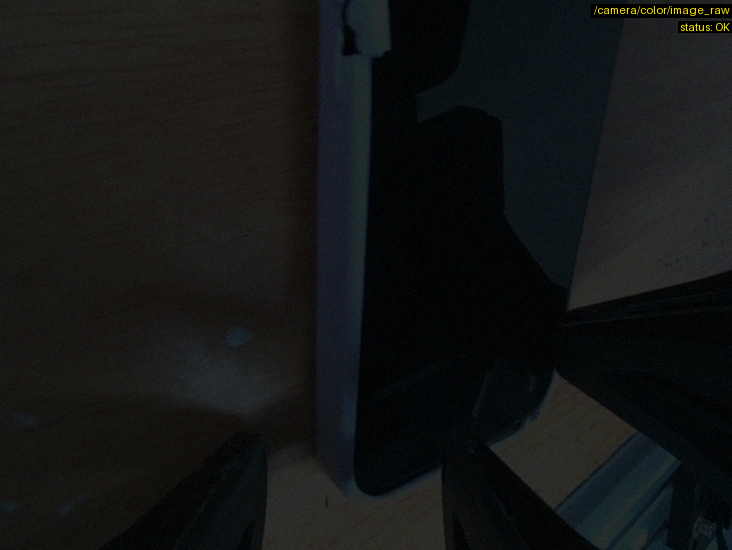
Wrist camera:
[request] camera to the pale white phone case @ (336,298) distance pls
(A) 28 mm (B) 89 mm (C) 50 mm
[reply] (B)
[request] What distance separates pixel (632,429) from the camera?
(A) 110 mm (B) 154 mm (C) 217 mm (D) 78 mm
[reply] (C)
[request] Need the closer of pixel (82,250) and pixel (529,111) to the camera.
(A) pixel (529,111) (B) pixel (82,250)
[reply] (B)
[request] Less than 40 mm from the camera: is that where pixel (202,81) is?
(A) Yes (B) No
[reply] (B)
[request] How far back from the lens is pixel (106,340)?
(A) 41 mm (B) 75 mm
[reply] (B)
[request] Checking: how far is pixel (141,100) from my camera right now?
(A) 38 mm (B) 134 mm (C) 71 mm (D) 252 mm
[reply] (C)
